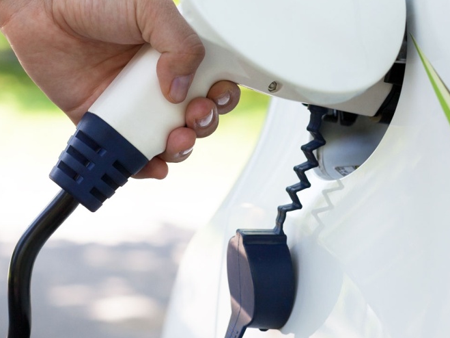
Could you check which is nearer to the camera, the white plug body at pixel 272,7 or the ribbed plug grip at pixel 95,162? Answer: white plug body
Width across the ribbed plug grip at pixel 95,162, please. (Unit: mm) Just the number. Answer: 40
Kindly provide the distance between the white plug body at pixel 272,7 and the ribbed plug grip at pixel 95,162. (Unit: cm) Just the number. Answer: 15.5
